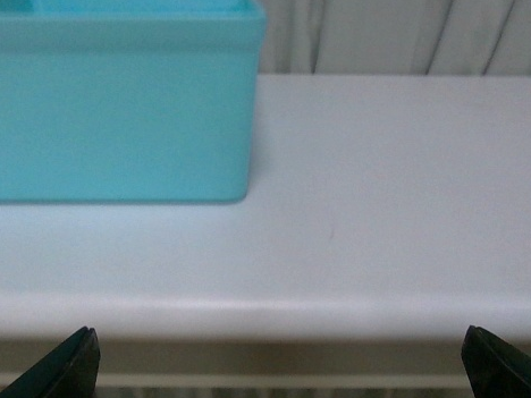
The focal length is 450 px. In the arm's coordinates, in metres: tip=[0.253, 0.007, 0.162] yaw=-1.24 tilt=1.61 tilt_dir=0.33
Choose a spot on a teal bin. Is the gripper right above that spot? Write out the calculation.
Teal bin: at (38, 95)
Where the gripper would land: below the image
Error right in the image ≈ -0.122 m
Error up in the image ≈ 0.192 m
Image right, in the arm's axes = (cos(yaw), sin(yaw)) = (cos(-1.24), sin(-1.24)) = (0.325, -0.946)
Image up, in the arm's axes = (-sin(yaw), cos(yaw)) = (0.946, 0.325)
Move = error right × image right + error up × image up = -0.122 × (0.325, -0.946) + 0.192 × (0.946, 0.325) = (0.142, 0.178) m
New position = tip + move = (0.253, 0.007) + (0.142, 0.178) = (0.395, 0.185) m
Distance to move = √(0.142² + 0.178²) = 0.228 m
Lined up (within 0.02 m)? 0.228 ≥ 0.02, so no
